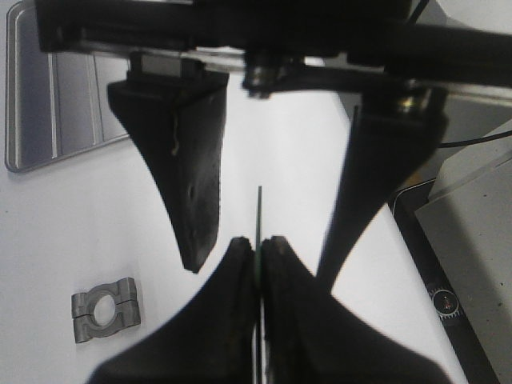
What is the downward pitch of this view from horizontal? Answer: roughly 68 deg
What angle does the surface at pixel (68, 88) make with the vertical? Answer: roughly 90 deg
